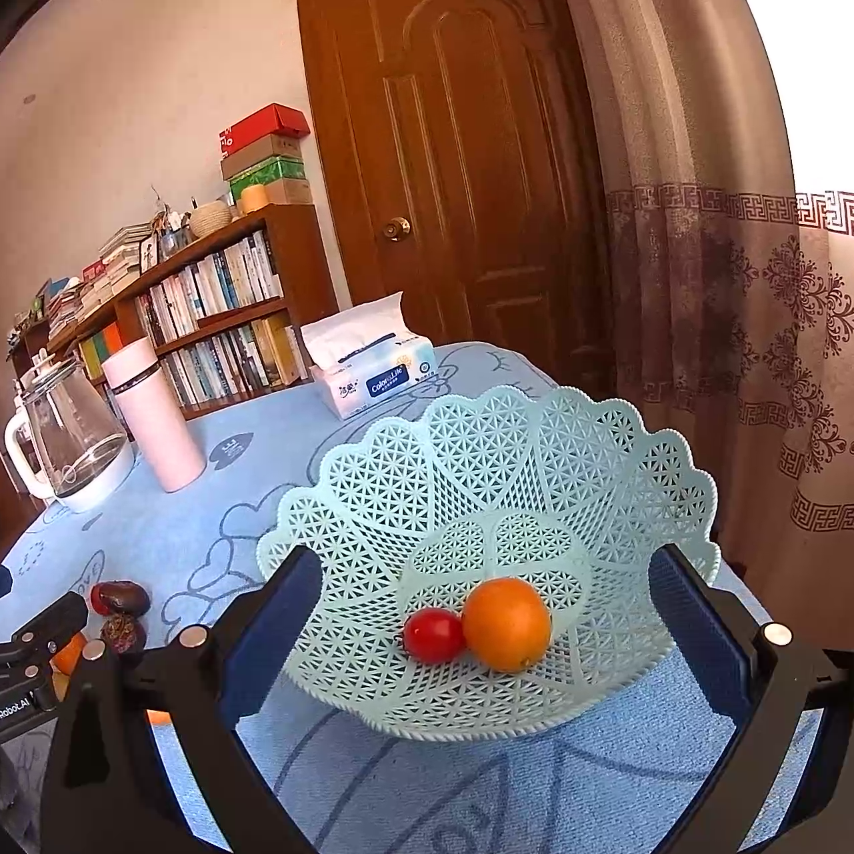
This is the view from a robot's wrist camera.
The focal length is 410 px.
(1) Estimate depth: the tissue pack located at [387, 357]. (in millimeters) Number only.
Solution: 429
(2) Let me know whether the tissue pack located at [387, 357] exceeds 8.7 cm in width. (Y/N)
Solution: Y
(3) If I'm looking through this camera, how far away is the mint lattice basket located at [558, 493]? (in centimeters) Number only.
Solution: 24.7
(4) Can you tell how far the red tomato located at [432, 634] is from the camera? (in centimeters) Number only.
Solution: 15.8
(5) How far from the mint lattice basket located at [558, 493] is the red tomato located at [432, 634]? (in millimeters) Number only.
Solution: 122
